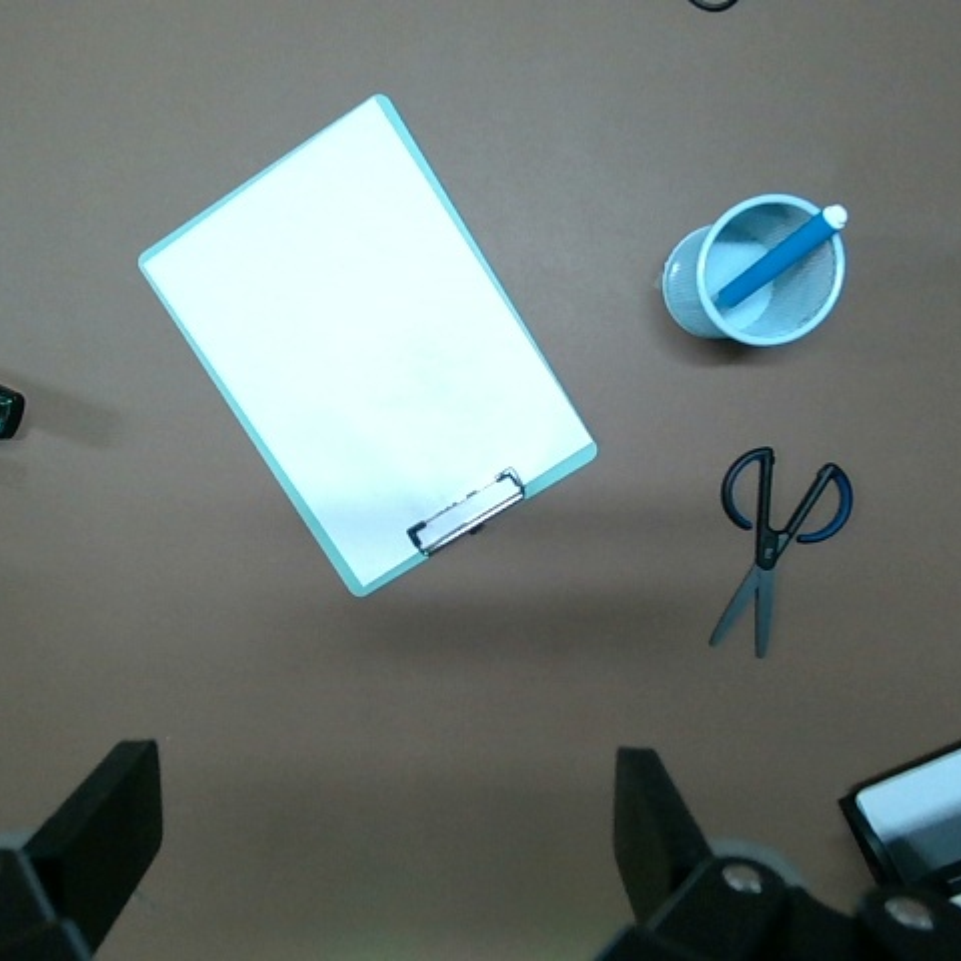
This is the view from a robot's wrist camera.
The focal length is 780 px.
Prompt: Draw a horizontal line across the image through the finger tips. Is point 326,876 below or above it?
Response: below

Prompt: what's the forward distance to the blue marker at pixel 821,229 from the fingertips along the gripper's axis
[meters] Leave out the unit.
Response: 0.31

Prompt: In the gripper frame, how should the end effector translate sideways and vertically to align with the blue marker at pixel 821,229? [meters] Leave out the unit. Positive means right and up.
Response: 0.23, 0.17

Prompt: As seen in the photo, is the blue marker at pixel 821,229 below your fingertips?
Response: no

